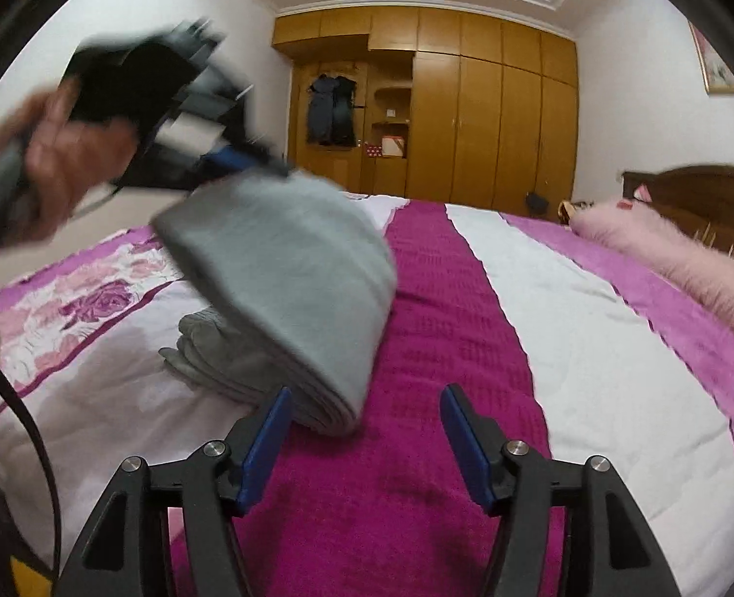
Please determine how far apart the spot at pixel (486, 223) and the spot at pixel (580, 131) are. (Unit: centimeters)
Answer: The distance is about 230.7cm.
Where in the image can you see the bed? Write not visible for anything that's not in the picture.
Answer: (561, 335)
